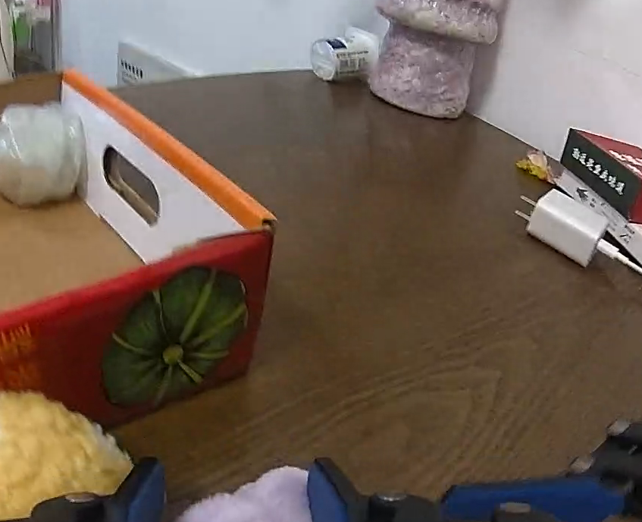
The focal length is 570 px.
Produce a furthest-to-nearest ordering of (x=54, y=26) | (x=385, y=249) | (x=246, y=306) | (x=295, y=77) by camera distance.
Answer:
(x=54, y=26) > (x=295, y=77) > (x=385, y=249) > (x=246, y=306)

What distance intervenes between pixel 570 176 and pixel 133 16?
44.50 inches

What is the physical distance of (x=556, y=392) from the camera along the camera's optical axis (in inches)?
10.39

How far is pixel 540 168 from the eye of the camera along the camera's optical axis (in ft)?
1.674

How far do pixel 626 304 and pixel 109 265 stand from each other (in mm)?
333

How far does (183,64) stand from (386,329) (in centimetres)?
100.8

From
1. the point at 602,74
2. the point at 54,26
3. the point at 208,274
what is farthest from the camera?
the point at 54,26

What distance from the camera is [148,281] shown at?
16.9 centimetres

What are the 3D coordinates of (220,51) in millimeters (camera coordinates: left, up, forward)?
(177, 400, 1014)

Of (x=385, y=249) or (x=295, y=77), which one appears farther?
(x=295, y=77)

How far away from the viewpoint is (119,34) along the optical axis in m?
1.311

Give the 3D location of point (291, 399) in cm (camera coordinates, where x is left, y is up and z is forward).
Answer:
(1.2, -5.6, 22.6)

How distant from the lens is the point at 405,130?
542 millimetres

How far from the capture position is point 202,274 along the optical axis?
0.184 m

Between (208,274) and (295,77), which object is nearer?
(208,274)

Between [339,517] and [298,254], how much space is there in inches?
8.65

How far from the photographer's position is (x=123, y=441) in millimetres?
191

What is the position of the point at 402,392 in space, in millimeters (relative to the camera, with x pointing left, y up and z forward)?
(-37, -57, 242)

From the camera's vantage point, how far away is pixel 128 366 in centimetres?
18.3

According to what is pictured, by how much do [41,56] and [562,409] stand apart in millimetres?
1983

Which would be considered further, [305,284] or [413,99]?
[413,99]

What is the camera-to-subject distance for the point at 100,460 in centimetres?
13.3

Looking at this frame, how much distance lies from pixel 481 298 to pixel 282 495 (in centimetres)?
21.2
